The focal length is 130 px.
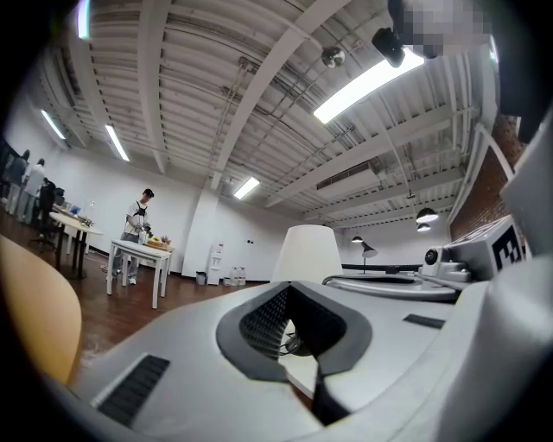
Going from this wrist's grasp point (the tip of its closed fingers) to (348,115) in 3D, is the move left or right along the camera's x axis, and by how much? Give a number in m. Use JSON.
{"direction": "right", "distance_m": 0.874}

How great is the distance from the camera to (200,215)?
9.839 ft

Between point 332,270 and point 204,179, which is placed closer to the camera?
point 332,270

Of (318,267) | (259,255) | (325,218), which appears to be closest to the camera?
(318,267)

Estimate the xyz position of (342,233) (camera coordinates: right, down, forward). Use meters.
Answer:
(2.525, 0.702, 5.418)

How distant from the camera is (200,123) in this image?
66.05 inches

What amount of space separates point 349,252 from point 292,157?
4463 millimetres

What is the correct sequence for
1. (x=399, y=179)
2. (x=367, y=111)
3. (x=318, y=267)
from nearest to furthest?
(x=318, y=267)
(x=367, y=111)
(x=399, y=179)

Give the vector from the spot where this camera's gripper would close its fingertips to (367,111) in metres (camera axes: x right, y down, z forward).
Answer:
(1.114, -1.498, 1.183)

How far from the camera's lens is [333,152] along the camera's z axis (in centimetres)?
216.4

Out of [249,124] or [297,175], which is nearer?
[249,124]

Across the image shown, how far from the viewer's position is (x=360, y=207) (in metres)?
4.062

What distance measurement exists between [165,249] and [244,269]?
2079 millimetres

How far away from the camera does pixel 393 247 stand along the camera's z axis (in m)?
3.843

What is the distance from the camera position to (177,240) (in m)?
2.702

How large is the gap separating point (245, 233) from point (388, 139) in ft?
12.728

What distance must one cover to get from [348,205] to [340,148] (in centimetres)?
214.6

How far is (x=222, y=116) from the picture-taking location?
1.610 meters

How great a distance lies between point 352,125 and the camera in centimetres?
156.5

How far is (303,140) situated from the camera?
199.8cm

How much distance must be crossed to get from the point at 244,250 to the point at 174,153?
125.36 inches

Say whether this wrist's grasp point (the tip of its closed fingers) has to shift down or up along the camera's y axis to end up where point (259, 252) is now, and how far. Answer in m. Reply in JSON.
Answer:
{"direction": "down", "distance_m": 1.041}

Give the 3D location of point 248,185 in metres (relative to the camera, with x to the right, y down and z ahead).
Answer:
(-0.737, -0.656, 2.524)

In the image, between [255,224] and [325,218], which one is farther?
[325,218]

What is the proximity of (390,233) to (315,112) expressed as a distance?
4.968m

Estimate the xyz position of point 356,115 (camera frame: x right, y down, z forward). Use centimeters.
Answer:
(99.1, -142.8, 139.3)

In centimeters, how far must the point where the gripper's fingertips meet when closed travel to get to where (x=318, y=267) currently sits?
19.0
